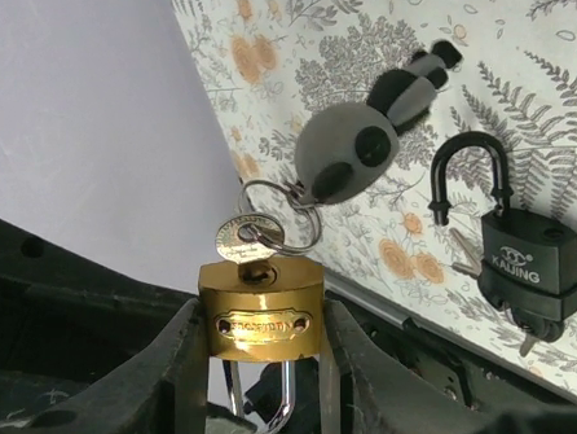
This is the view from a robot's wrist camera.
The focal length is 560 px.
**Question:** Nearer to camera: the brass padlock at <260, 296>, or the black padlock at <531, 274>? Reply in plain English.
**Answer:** The brass padlock, by the look of it.

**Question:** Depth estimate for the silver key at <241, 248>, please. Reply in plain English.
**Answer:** 131 mm.

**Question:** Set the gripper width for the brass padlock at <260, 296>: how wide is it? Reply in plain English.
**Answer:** About 28 mm across.

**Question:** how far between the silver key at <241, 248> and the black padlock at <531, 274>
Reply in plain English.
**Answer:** approx 225 mm

